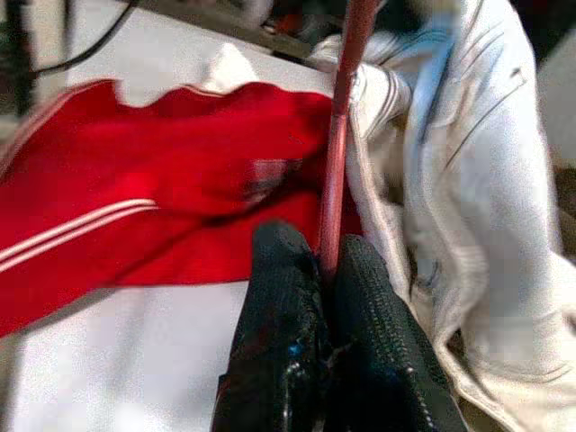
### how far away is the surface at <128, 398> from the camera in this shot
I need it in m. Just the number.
0.187

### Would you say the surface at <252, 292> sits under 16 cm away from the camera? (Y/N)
Y

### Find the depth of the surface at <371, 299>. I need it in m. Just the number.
0.064

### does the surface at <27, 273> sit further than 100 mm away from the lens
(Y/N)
Y

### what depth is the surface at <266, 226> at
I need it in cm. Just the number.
8.6

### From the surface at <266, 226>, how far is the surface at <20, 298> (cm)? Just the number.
16.7

